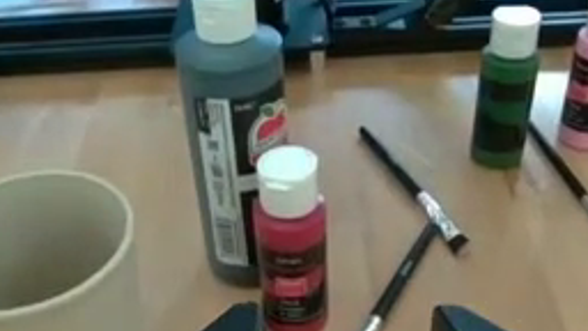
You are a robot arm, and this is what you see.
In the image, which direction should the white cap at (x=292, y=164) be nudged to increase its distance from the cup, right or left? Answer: right
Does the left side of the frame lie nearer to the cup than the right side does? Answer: yes
